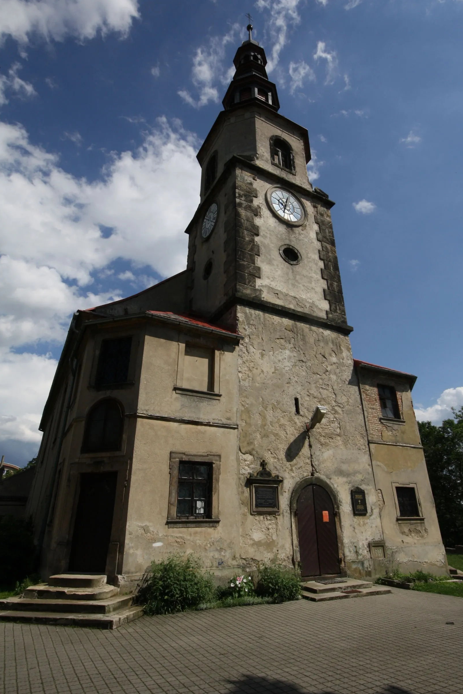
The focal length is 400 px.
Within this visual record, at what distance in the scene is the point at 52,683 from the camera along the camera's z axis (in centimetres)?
485

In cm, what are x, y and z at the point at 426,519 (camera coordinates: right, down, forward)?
(665, 589, 1361)

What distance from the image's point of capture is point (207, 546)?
31.5 feet

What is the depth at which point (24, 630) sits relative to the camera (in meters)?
6.85

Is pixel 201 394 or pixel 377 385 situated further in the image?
pixel 377 385

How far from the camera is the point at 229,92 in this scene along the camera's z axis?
20.0m

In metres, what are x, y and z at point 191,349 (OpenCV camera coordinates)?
(-1.12, 0.06, 11.26)

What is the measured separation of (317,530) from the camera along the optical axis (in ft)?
37.9

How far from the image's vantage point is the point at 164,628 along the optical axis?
23.4 ft

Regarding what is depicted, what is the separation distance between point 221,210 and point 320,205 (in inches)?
178

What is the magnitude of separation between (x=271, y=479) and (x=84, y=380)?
5.69 meters

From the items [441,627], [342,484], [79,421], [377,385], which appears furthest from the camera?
[377,385]

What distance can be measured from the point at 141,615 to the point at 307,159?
1904 cm

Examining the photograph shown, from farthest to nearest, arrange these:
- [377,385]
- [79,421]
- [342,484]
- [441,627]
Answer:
[377,385]
[342,484]
[79,421]
[441,627]

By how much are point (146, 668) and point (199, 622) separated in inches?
96.3

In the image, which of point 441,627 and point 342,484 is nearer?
point 441,627

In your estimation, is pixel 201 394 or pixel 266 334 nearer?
pixel 201 394

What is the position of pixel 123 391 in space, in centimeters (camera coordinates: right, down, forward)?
(-270, 110, 1014)

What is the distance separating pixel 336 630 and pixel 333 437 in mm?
6169

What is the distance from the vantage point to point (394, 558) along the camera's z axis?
41.2 feet

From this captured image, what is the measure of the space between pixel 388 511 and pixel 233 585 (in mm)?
6183

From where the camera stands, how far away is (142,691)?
4.64 meters

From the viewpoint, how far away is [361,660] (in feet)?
18.5
